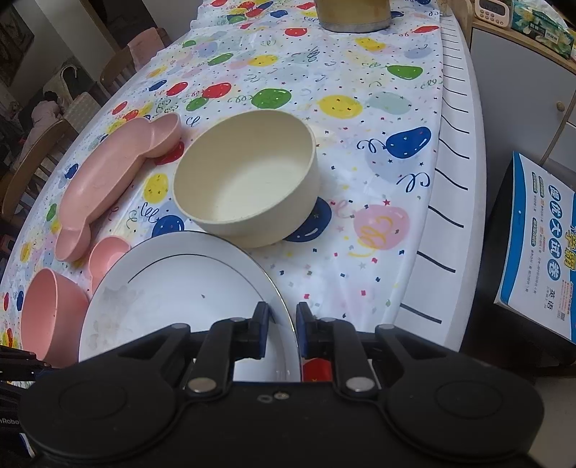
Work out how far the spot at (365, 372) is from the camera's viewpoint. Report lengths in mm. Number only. 61
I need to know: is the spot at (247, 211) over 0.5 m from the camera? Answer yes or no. No
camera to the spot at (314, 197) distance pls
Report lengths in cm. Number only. 19.0
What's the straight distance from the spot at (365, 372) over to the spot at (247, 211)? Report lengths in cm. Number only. 18.5
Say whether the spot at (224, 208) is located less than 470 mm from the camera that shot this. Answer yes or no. Yes
